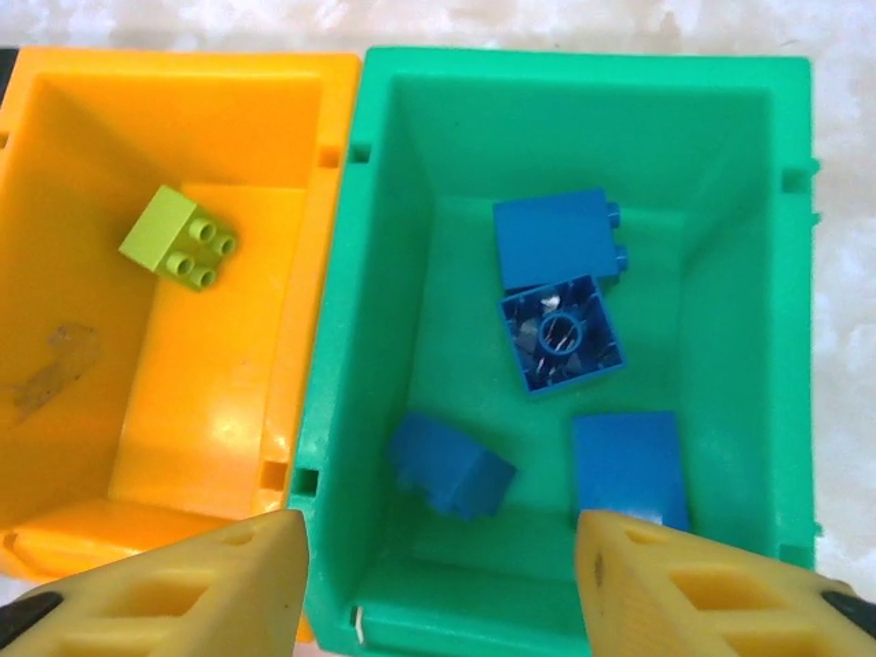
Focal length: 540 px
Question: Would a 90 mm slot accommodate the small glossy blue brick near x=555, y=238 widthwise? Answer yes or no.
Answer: yes

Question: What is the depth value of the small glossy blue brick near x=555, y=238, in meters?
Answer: 0.180 m

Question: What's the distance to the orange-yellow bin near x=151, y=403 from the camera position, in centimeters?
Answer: 22.8 cm

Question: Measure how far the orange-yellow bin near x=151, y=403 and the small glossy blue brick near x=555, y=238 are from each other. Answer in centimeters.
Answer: 17.9 cm

